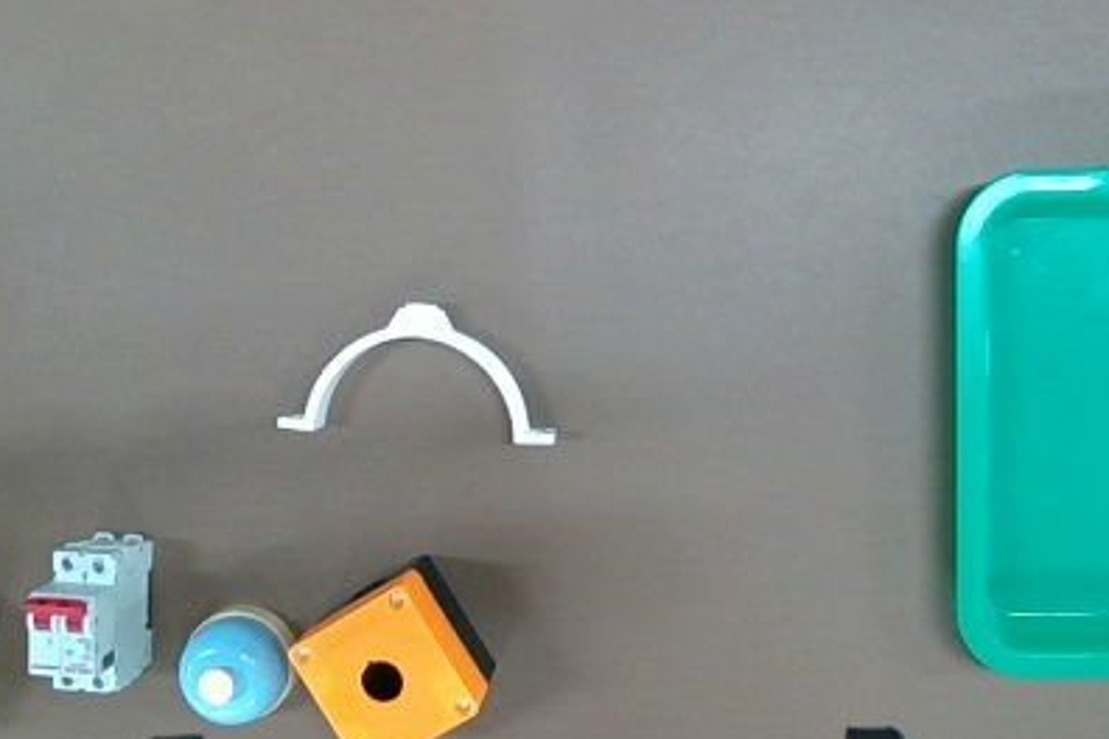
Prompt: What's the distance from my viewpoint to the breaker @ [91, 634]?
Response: About 55.6 centimeters.

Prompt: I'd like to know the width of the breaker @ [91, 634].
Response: About 6.8 centimeters.

